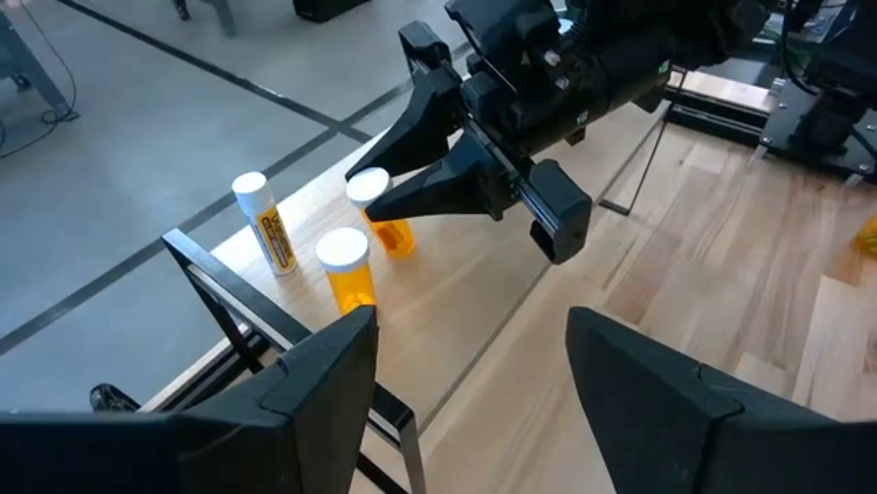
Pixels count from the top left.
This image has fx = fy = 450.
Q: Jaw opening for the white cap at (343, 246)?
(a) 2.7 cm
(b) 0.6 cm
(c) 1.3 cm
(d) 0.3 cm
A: a
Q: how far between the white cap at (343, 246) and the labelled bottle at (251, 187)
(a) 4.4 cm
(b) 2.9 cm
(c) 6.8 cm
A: c
